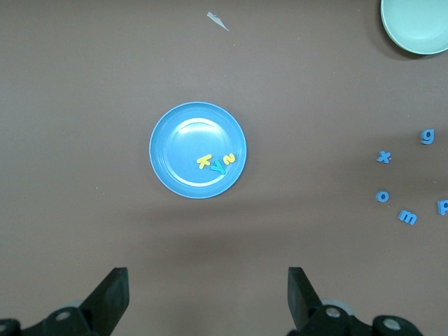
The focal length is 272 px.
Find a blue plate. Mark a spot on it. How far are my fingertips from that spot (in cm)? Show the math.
Where the fingertips would meet: at (209, 273), depth ≈ 16.4 cm
Blue plate: at (198, 150), depth ≈ 57.2 cm
Forward = object depth - fingertip depth = 57.2 - 16.4 = 40.8 cm
Right of the fingertips ≈ -4.8 cm
Down from the fingertips ≈ -10.6 cm
Distance = √(forward² + right² + down²) = √(40.8² + (-4.8)² + (-10.6)²) = 42.4 cm
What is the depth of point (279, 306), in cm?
62.3
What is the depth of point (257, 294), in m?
0.618
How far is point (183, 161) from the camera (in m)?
0.573
